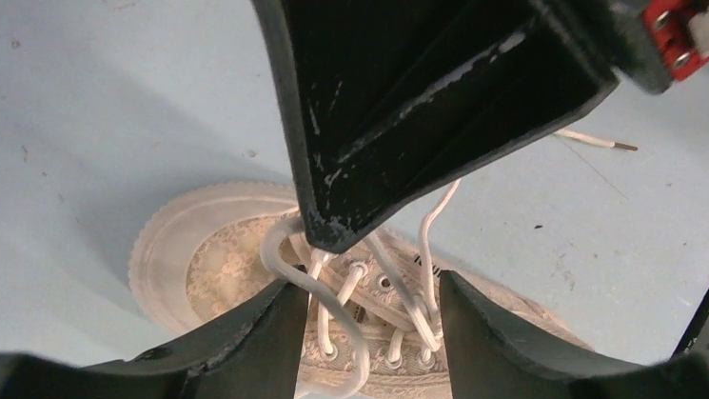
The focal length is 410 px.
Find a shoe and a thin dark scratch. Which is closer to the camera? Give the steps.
Shoe: pixel (198, 269), depth ≈ 19.1 cm
Thin dark scratch: pixel (621, 194), depth ≈ 28.9 cm
Comparison: 19.1 < 28.9
Closer to the camera: shoe
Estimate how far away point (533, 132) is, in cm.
8.2
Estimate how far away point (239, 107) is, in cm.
24.2
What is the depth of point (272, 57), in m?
0.07
